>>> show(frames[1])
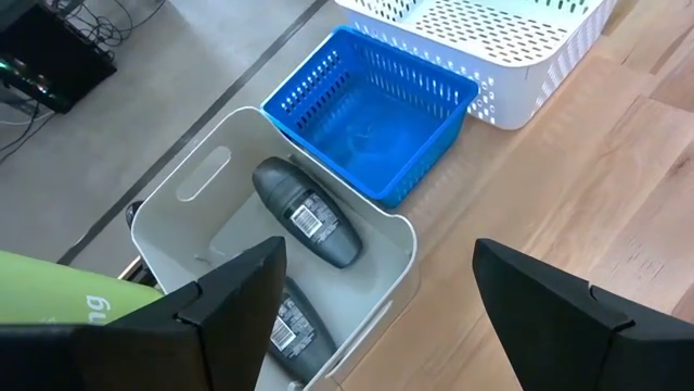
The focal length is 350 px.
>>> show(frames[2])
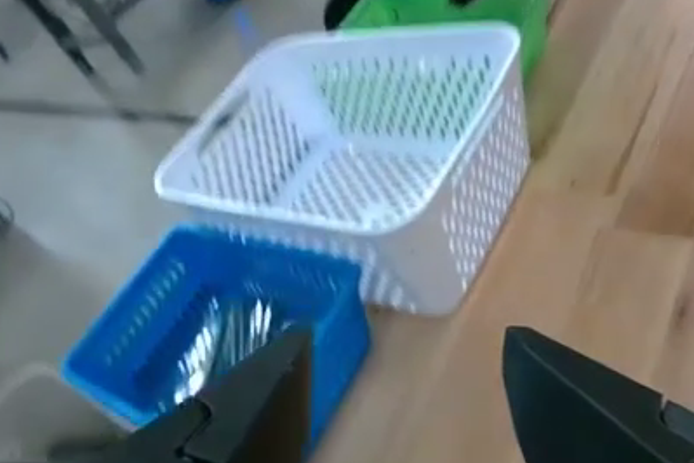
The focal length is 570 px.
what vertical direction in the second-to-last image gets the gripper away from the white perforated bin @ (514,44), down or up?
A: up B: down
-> B
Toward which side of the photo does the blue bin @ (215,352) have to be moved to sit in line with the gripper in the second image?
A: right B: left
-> A
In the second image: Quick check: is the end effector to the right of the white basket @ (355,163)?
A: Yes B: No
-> A
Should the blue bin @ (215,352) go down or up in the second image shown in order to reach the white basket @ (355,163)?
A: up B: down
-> A
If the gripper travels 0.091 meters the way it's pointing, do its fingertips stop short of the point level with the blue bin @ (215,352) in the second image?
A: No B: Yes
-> B
